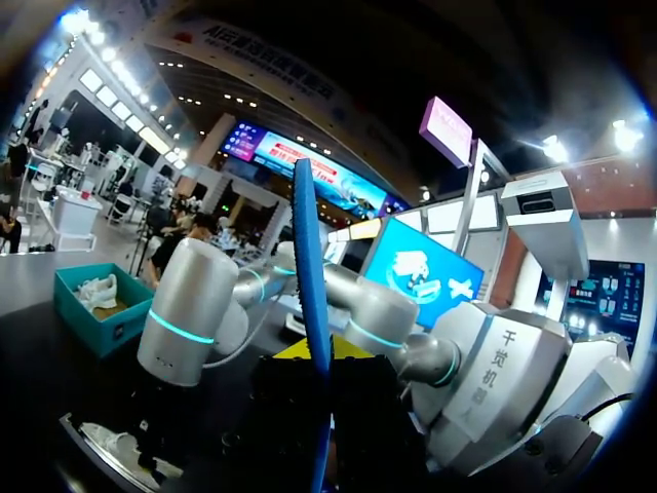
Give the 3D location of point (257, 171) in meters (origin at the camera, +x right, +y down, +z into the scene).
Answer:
(-2.259, -2.604, 6.457)

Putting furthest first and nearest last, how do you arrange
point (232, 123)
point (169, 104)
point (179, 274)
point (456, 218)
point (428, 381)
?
point (232, 123) → point (169, 104) → point (456, 218) → point (428, 381) → point (179, 274)

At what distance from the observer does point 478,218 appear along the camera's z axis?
2597 mm

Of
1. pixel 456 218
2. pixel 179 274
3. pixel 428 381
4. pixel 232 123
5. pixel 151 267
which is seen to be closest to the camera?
pixel 179 274

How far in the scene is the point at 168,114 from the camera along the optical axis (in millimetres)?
4260

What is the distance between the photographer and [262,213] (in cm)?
657.3

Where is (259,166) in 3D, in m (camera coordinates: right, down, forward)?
(-2.194, -2.738, 6.439)

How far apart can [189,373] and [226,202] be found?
7.00m

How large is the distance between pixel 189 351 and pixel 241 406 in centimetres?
52.9

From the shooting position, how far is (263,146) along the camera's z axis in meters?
6.21

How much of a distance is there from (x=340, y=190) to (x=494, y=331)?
6.61 m

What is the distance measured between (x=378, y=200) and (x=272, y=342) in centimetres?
548.5

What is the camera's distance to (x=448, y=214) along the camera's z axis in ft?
10.65

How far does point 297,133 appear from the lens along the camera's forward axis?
20.018ft

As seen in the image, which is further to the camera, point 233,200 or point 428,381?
point 233,200

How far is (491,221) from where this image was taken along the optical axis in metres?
2.35

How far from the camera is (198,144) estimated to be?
18.254 feet

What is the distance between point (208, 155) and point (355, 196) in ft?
16.23

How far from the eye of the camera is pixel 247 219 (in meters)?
6.46

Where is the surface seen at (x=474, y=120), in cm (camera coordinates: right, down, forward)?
(254.1, -224.7, 258.0)

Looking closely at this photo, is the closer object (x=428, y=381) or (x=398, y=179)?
(x=428, y=381)

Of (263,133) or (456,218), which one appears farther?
(263,133)

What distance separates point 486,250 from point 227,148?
734.0 centimetres
